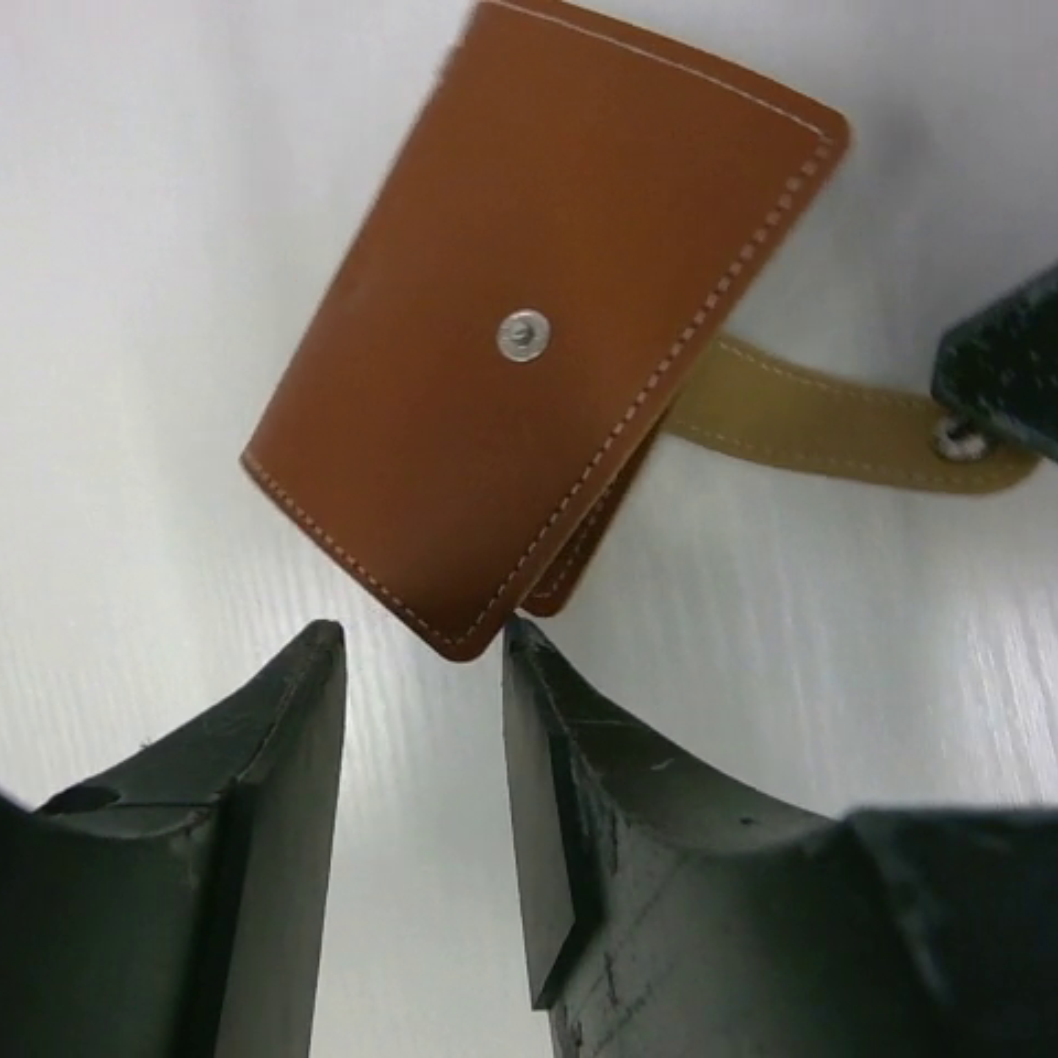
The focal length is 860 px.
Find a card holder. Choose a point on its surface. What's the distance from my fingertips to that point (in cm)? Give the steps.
Where the fingertips would meet: pixel (420, 641), depth ≈ 14.9 cm
Card holder: pixel (596, 181), depth ≈ 13.5 cm
Ahead = object depth - fingertip depth = 13.5 - 14.9 = -1.4 cm
Right of the fingertips ≈ 2.8 cm
Down from the fingertips ≈ -7.4 cm
Distance = sqrt(ahead^2 + right^2 + down^2) = sqrt((-1.4)^2 + 2.8^2 + (-7.4)^2) = 8.0 cm
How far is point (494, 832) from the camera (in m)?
0.183
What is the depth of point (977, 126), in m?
0.146
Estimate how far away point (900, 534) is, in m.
0.154
